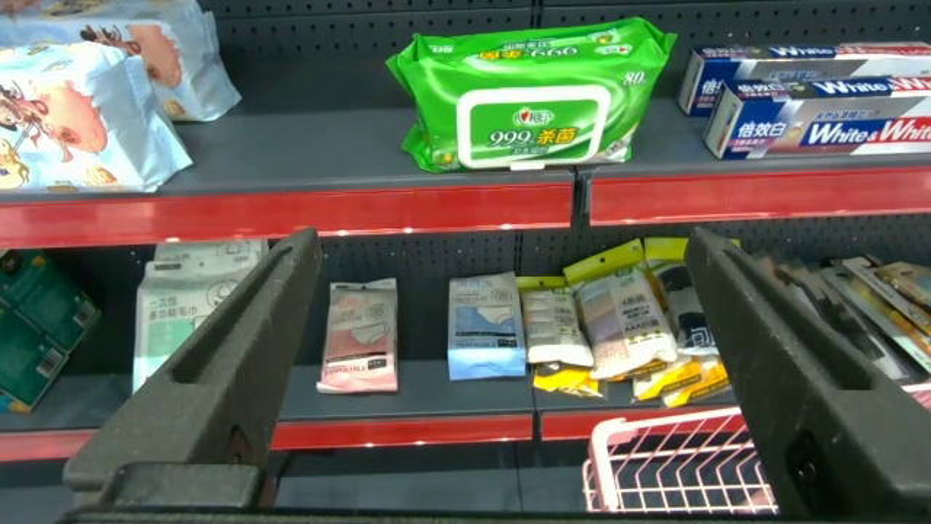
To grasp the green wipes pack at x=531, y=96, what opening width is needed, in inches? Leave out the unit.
4.0
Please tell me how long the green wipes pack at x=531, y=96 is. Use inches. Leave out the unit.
6.6
